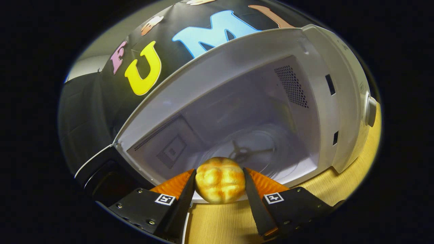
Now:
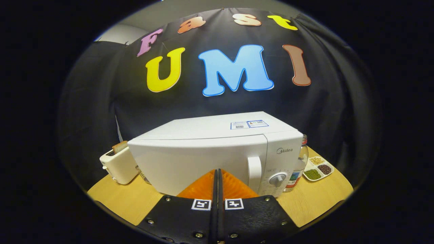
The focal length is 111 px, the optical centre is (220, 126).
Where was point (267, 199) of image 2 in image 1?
on the gripper
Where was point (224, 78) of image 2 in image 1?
[209, 44]
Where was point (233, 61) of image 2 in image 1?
[210, 28]
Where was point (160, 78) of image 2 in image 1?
[143, 77]
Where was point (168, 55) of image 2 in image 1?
[141, 54]
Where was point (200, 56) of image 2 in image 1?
[173, 39]
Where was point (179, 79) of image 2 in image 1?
[161, 67]
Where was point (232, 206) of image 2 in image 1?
on the gripper
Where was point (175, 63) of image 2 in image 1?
[152, 57]
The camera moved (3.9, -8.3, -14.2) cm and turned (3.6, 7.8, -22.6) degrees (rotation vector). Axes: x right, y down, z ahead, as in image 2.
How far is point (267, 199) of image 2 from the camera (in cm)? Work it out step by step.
Match in image 1: it moves with the camera, so can't triangulate
Depth by eye ≈ 6.2 cm
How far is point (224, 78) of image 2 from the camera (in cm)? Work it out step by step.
Match in image 1: (209, 44)
Lens distortion: too large to triangulate
Depth by eye ≈ 49.1 cm
